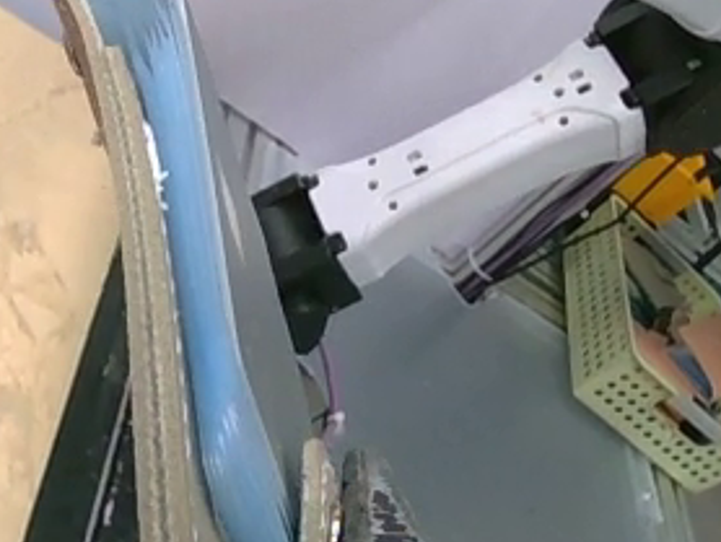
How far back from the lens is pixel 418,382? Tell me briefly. 84.2 centimeters.
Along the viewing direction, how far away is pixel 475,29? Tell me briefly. 85.2 centimeters from the camera.
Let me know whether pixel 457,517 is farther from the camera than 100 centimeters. no
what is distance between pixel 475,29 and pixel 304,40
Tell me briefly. Close to 14.5 centimeters.
